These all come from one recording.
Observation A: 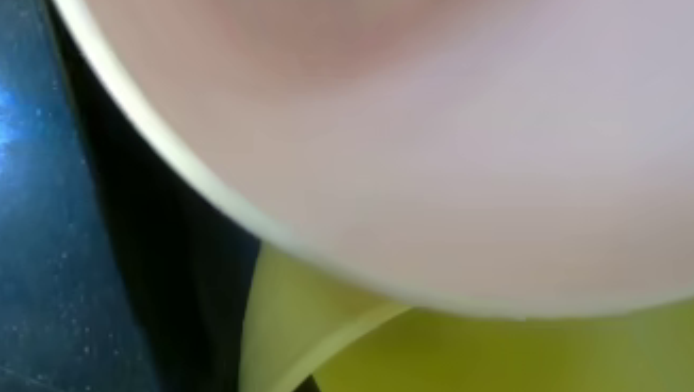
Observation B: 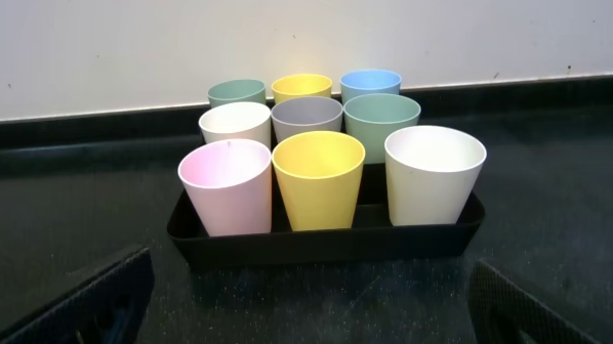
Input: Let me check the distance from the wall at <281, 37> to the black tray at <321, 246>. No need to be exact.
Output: approx. 0.32 m
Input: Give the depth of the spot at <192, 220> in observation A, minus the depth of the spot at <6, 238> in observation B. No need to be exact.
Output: -0.19 m
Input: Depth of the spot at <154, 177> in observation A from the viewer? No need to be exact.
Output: approx. 0.14 m
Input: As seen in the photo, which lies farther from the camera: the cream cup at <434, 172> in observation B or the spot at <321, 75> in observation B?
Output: the spot at <321, 75> in observation B
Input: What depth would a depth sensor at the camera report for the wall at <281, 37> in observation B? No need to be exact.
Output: approx. 0.47 m
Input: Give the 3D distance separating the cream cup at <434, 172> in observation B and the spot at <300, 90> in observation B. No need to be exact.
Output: approx. 0.27 m
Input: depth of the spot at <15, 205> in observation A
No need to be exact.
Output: approx. 0.14 m
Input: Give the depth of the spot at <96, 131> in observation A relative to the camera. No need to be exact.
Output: approx. 0.13 m
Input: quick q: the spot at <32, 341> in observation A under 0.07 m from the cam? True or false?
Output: false
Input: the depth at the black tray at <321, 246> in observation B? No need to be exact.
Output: approx. 0.28 m
